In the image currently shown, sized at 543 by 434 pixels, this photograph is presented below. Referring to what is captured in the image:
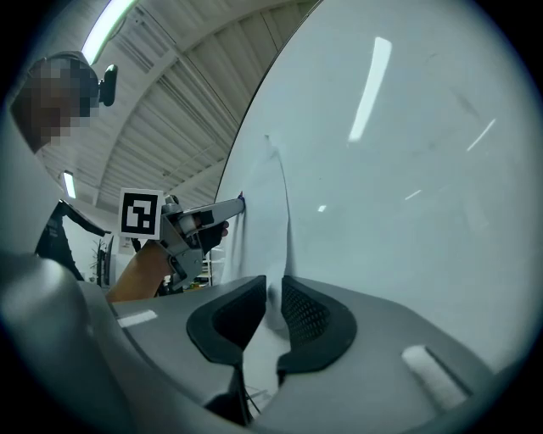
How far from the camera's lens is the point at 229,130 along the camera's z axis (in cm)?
149.7

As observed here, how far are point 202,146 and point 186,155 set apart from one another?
328 millimetres

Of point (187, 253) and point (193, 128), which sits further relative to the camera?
point (193, 128)

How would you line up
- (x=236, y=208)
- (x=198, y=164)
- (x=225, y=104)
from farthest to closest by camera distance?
(x=198, y=164), (x=225, y=104), (x=236, y=208)

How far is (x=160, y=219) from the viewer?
140 mm

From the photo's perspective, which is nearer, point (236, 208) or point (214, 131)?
point (236, 208)

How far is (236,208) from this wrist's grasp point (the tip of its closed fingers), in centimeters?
14.3

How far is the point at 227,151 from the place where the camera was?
5.905 feet

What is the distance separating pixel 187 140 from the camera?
144.7 cm

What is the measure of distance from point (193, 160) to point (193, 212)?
2.17m

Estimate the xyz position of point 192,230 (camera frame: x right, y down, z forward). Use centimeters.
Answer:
(-12.1, 2.3, 17.6)

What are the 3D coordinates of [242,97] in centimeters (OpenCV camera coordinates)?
(-33.9, -135.9, 114.3)

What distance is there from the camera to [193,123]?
126.2 cm

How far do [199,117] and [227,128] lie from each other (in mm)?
386

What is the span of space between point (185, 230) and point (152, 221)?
5.1 centimetres

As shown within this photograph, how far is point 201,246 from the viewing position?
0.670 ft

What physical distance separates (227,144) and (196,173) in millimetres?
870

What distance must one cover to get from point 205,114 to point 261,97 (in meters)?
1.56

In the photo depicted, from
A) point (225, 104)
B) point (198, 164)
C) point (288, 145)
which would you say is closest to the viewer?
point (288, 145)

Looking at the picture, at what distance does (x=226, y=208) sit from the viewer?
207 mm

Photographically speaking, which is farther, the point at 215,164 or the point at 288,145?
the point at 215,164

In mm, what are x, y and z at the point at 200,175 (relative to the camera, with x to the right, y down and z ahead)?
(-1290, -712, 2100)

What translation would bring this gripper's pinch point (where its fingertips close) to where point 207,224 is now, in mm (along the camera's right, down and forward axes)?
(-94, -39, 81)

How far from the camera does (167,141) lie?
1.34 metres

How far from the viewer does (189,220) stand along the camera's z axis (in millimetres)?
172
